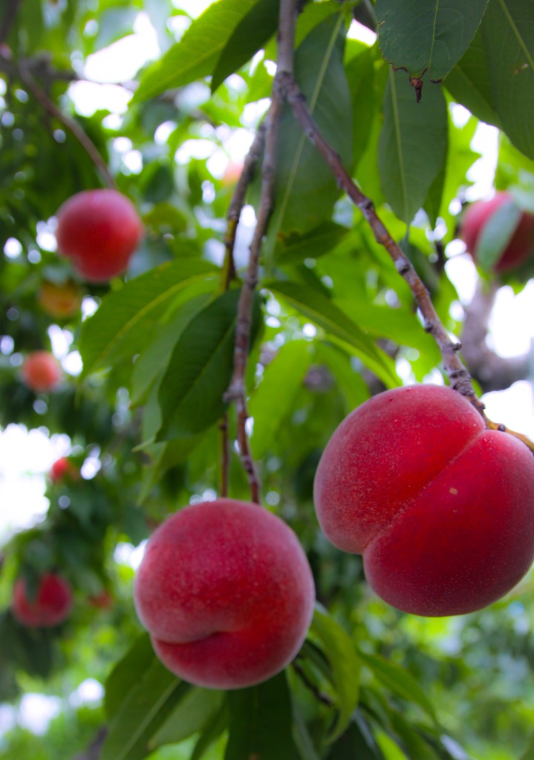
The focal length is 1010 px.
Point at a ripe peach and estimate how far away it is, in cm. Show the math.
Pixel: (225, 593)
Opposite edges: (212, 502), (238, 687)
Span in the image = sqrt((238 - 212)**2 + (687 - 502)**2) = 187 px
Real span ~ 7.7 cm
Distance from the camera = focal length * real span / span in the image = 1010 * 7.7 / 187 = 41.6 cm
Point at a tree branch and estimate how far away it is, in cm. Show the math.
Pixel: (67, 123)
Opposite edges: (18, 65), (116, 187)
Span in the image = sqrt((116 - 18)**2 + (187 - 65)**2) = 156 px
Real span ~ 11.8 cm
Distance from the camera = focal length * real span / span in the image = 1010 * 11.8 / 156 = 76.4 cm
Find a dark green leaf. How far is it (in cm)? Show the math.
Pixel: (410, 145)
Opposite edges: (401, 71), (405, 222)
Span in the image = sqrt((405 - 401)**2 + (222 - 71)**2) = 151 px
Real span ~ 6.4 cm
Distance from the camera = focal length * real span / span in the image = 1010 * 6.4 / 151 = 42.8 cm
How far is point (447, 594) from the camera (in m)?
0.35
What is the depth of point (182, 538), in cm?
41.9
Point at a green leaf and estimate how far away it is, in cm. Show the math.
Pixel: (294, 148)
Opposite edges: (269, 254), (336, 15)
Span in the image = sqrt((336 - 269)**2 + (254 - 15)**2) = 248 px
Real span ~ 10.9 cm
Distance from the camera = focal length * real span / span in the image = 1010 * 10.9 / 248 = 44.4 cm
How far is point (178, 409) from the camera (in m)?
0.44
